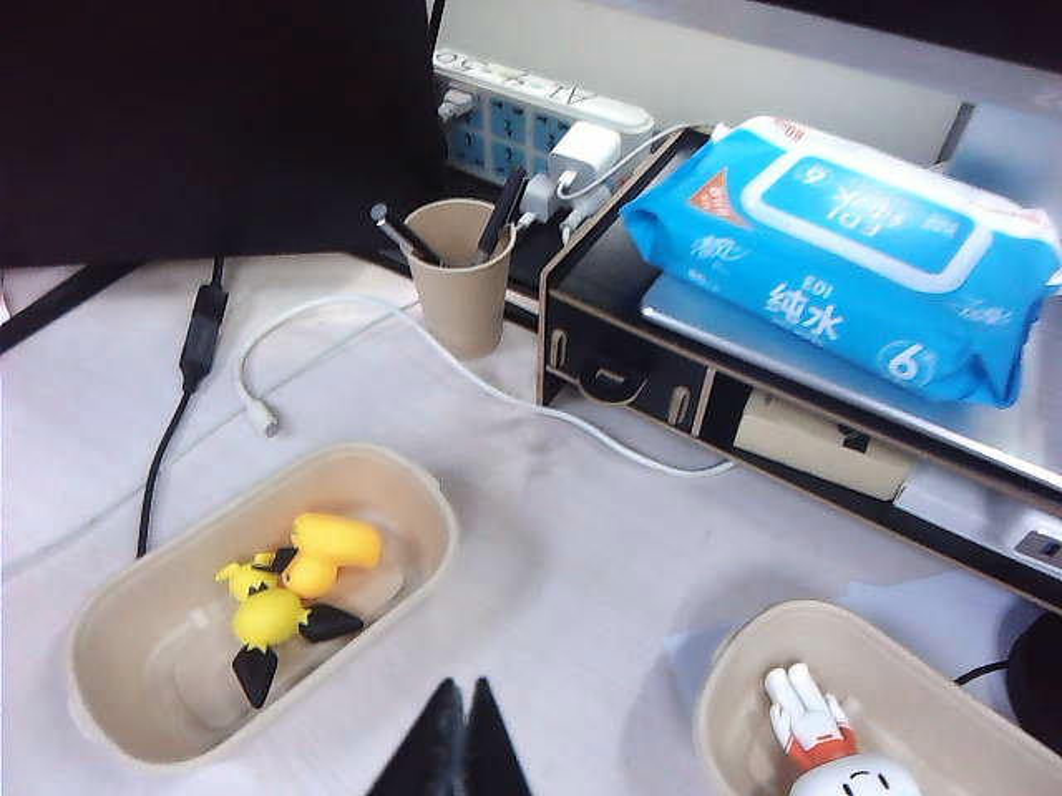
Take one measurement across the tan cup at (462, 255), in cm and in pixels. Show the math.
Physical size ≈ 10.9 cm
Edge pixels: (458, 200), (470, 357)
Apparent size = √((470 - 458)² + (357 - 200)²) = 157 px
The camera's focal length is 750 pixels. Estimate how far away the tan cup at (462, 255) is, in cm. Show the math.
Distance = focal length × physical size / apparent size = 750 × 10.9 / 157 = 52.1 cm
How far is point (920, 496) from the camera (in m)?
0.407
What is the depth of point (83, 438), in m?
0.493
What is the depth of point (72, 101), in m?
0.445
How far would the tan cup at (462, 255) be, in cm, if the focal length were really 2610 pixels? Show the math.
Distance = focal length × physical size / apparent size = 2610 × 10.9 / 157 = 181.2 cm
